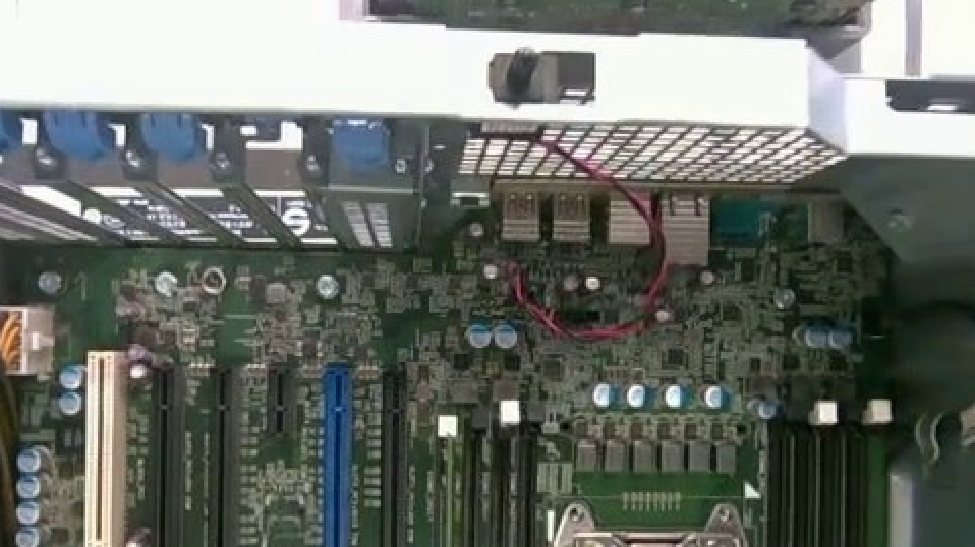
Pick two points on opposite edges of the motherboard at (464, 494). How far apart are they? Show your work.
True size: about 27.7 cm
Edges: (24, 527), (769, 472)
Size in pixels = sqrt((769 - 24)^2 + (527 - 472)^2) = 747 px
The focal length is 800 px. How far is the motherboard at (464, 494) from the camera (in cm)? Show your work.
Distance = focal length * true size / size in pixels = 800 * 27.7 / 747 = 29.7 cm
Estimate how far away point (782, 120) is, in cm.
15.2
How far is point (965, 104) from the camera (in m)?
0.170
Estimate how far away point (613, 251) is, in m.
0.303
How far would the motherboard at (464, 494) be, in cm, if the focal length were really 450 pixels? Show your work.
Distance = focal length * true size / size in pixels = 450 * 27.7 / 747 = 16.7 cm
